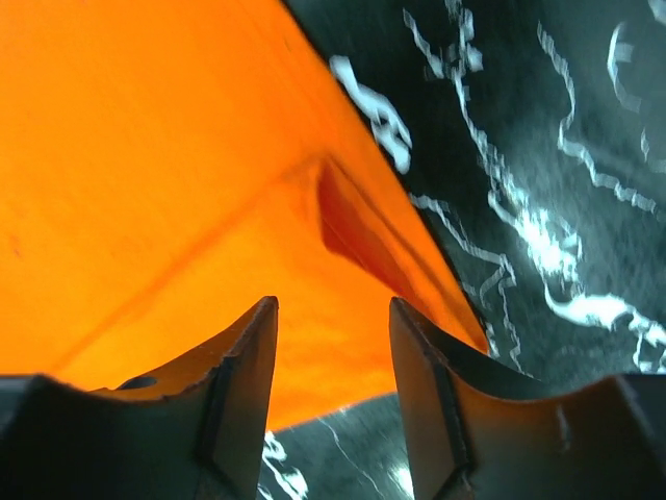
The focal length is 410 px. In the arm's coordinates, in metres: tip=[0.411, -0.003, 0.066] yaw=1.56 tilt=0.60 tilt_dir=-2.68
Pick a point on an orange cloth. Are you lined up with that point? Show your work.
Orange cloth: pixel (193, 172)
Going straight down, the gripper lands at: (366, 258)
Offset right in the picture: about -0.090 m
Offset up in the picture: about 0.039 m
Picture right, in the arm's axes = (cos(yaw), sin(yaw)) = (cos(1.56), sin(1.56)) = (0.011, 1.000)
Picture up, in the arm's axes = (-sin(yaw), cos(yaw)) = (-1.000, 0.011)
Move = offset right * picture right + offset up * picture up = -0.090 * (0.011, 1.000) + 0.039 * (-1.000, 0.011) = (-0.040, -0.090) m
Goal = tip + move = (0.411, -0.003) + (-0.040, -0.090) = (0.371, -0.093) m
Length of the move = sqrt((-0.040)^2 + (-0.090)^2) = 0.098 m
Lined up (within 0.02 m)? 0.098 >= 0.02, so no
